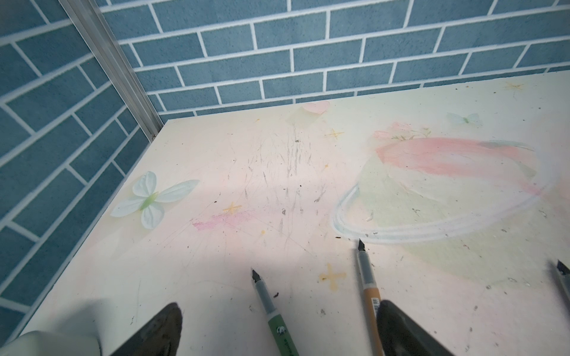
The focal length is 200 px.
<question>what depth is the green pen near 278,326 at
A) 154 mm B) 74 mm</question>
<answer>A</answer>
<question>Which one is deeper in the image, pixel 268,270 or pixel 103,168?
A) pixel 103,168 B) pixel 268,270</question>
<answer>A</answer>
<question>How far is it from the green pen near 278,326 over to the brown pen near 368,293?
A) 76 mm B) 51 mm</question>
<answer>A</answer>
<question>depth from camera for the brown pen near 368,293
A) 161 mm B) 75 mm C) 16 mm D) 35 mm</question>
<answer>A</answer>
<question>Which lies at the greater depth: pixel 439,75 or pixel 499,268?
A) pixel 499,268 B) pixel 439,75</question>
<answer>B</answer>
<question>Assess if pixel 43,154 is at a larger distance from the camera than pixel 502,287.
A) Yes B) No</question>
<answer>A</answer>
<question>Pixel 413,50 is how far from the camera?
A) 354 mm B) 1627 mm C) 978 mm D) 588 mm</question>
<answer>A</answer>
